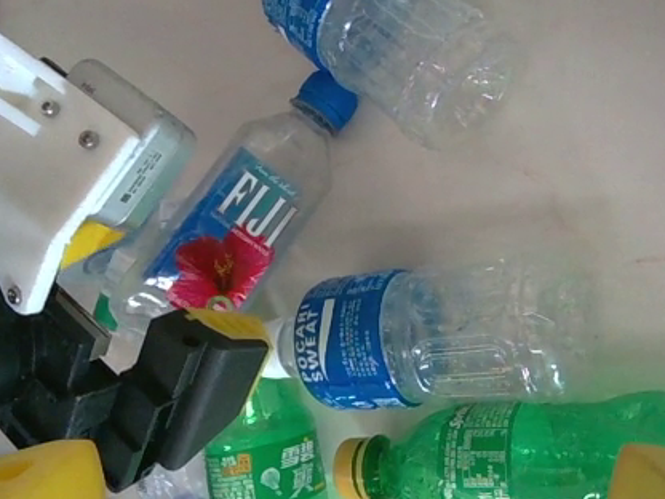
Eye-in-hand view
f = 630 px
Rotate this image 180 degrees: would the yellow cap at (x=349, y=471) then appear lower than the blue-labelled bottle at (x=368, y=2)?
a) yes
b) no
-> b) no
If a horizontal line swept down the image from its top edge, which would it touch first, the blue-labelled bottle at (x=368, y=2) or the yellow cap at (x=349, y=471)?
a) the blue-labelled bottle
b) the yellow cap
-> a) the blue-labelled bottle
